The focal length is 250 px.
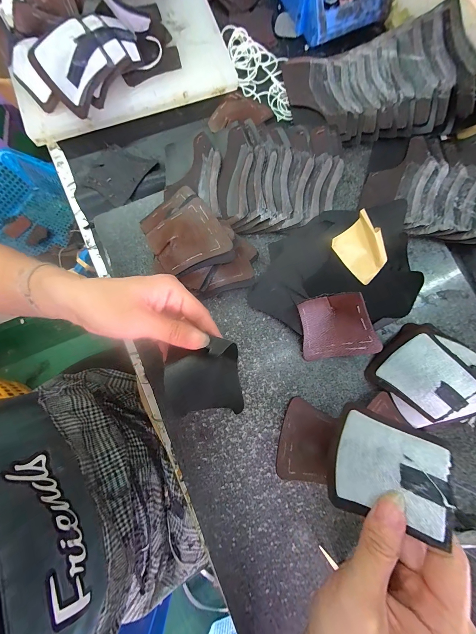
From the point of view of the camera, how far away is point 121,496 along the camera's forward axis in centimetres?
28.5

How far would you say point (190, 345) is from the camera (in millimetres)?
208

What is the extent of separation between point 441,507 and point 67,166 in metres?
0.538

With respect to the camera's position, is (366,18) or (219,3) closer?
(366,18)

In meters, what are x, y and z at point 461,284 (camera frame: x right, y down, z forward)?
(0.274, -0.039, 0.310)

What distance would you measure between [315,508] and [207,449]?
129 millimetres

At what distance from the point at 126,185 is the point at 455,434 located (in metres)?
0.500

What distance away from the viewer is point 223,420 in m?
0.282

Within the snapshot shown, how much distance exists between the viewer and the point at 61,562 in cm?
16.8

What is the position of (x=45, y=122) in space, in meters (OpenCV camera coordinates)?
(-0.255, -0.258, 0.334)

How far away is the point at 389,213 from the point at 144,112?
0.357 metres

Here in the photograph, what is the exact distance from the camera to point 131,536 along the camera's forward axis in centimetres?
27.3

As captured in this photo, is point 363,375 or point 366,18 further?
point 366,18

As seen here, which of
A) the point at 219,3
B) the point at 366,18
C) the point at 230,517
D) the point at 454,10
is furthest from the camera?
the point at 219,3

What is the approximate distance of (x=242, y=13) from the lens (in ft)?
1.316

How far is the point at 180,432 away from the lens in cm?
27.9

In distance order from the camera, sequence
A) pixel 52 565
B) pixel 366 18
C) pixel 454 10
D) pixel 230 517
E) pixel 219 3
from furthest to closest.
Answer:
1. pixel 219 3
2. pixel 366 18
3. pixel 454 10
4. pixel 230 517
5. pixel 52 565

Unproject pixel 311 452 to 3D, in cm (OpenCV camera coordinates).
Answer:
(7.7, 14.2, 26.4)

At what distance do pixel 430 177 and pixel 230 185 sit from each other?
0.257m

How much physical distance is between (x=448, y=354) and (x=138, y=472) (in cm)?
38.5

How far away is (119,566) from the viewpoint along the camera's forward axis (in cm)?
23.3

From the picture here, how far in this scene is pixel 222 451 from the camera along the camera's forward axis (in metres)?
0.277

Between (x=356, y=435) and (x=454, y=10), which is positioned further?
(x=454, y=10)
